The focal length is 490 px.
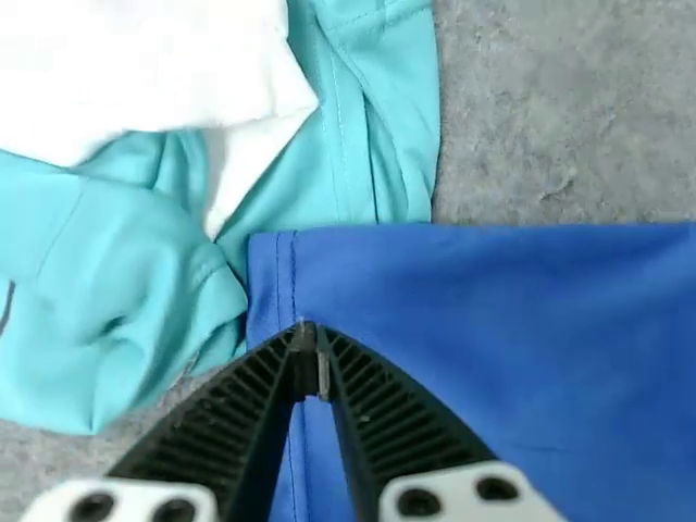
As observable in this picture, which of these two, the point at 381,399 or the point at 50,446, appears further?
the point at 50,446

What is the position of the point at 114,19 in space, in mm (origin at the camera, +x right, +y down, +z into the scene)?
(-72, -77, 162)

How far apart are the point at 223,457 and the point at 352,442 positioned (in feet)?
0.07

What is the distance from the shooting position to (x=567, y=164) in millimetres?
195

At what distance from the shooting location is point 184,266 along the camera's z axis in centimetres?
16.1

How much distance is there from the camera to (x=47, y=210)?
16.3 centimetres

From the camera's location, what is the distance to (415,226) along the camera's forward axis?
0.606 ft

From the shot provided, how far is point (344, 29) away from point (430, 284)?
3.98 inches

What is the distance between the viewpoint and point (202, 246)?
6.58 inches

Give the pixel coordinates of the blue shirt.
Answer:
[489, 360]

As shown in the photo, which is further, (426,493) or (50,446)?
(50,446)

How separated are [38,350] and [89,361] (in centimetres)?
2.0

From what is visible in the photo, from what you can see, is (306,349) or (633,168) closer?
(306,349)

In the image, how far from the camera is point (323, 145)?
18.9 cm

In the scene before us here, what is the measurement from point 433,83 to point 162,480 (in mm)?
163

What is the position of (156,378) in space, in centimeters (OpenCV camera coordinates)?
(-6.1, 4.2, 16.9)

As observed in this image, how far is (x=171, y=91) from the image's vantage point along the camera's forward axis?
15.9 cm

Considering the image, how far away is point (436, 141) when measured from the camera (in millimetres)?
191
